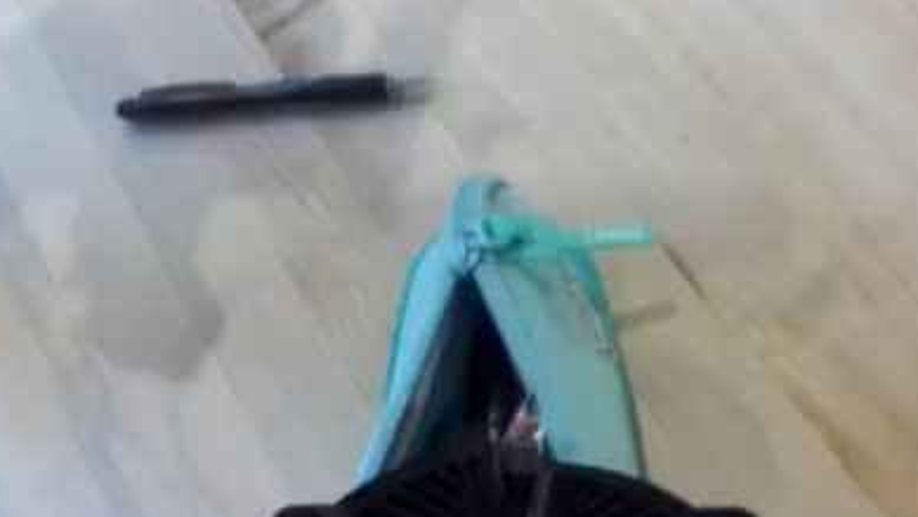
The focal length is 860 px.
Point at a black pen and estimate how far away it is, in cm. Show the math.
Location: (194, 100)
Edge pixels: (116, 106), (427, 85)
Apparent size = √((427 − 116)² + (106 − 85)²) = 312 px
Real size ≈ 14.4 cm
Distance = focal length × real size ÷ apparent size = 860 × 14.4 ÷ 312 = 39.7 cm
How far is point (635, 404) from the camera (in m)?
0.335
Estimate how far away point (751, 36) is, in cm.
37.0
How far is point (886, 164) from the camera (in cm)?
34.6
